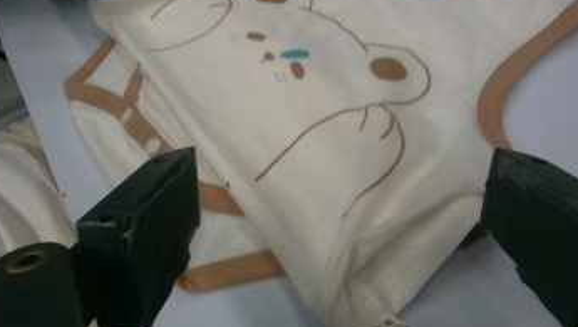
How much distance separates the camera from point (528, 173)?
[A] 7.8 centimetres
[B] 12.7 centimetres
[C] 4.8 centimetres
A
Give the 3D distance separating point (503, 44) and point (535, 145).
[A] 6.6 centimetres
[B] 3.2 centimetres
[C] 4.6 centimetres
A
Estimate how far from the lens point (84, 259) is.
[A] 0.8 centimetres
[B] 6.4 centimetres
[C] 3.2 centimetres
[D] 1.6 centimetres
B
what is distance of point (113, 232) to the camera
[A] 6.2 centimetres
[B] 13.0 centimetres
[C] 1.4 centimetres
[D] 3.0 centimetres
A
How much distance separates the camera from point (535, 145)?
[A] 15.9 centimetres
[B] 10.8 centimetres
A
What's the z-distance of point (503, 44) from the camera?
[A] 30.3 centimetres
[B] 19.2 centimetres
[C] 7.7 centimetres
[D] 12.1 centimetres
B
